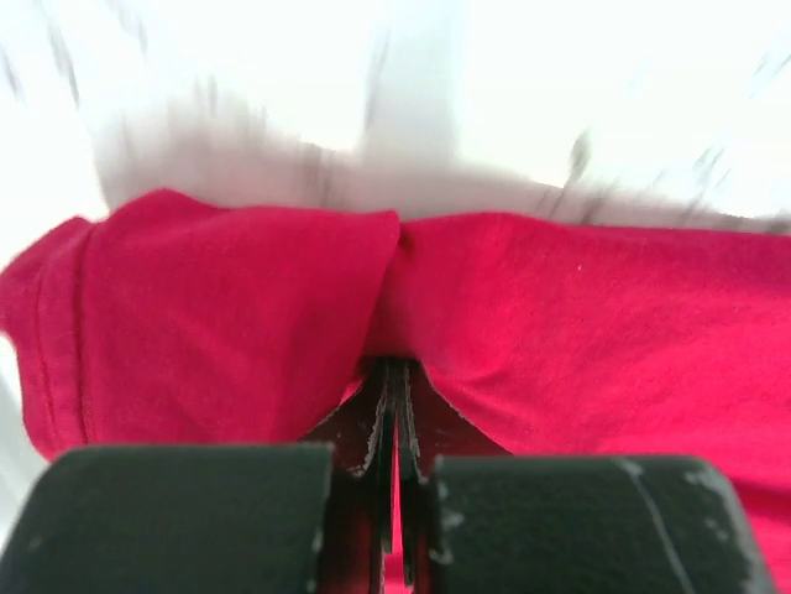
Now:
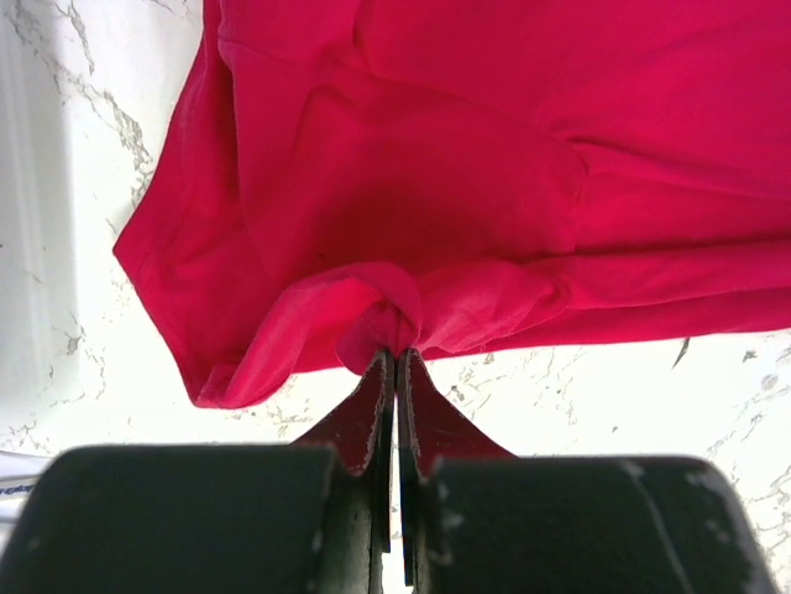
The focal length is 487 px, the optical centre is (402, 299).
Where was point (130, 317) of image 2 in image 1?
hidden
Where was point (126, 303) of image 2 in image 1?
hidden
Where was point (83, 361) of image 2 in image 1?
hidden
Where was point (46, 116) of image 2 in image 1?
out of view
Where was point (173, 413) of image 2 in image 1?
hidden
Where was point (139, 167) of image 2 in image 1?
hidden
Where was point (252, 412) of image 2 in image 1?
hidden
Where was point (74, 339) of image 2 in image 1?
hidden
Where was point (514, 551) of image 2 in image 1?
on the gripper
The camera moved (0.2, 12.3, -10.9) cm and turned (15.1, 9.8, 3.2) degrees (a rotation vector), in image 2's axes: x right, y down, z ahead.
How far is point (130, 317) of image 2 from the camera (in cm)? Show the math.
Same point in image 1: hidden, so can't triangulate
Depth by eye ≈ 26.2 cm
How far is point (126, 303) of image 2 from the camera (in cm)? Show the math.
Same point in image 1: hidden, so can't triangulate
Depth by eye ≈ 25.9 cm
